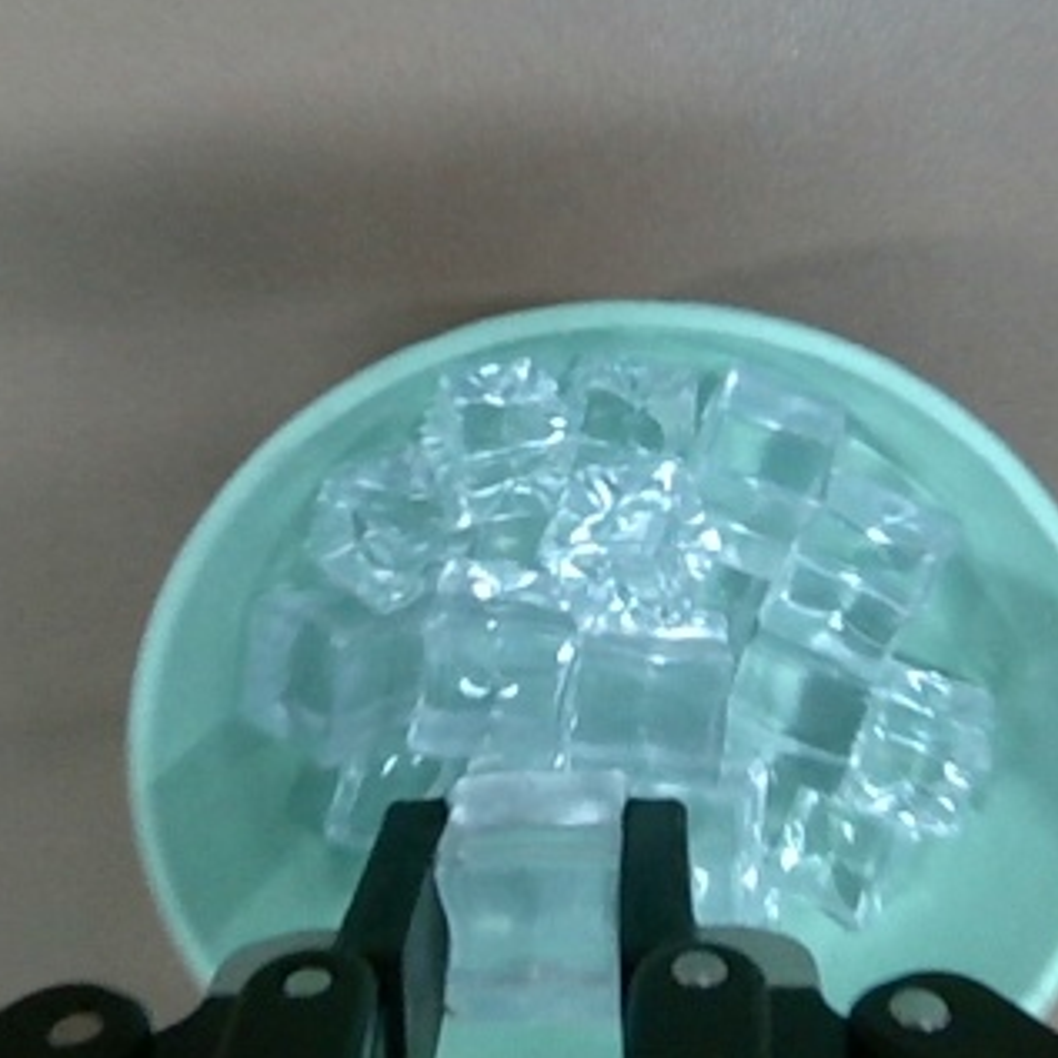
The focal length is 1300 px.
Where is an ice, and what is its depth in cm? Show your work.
Pixel: (525, 872)
Endpoints: (530, 772), (530, 1019)
Size in pixels = 1019 - 772 = 247 px
Physical size ~ 2.8 cm
Depth = focal length * physical size / size in pixels = 1300 * 2.8 / 247 = 14.7 cm
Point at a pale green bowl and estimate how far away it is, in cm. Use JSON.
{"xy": [1006, 899], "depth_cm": 18.6}
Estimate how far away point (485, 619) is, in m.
0.189
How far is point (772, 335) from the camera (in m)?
0.156
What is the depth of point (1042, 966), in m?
0.178
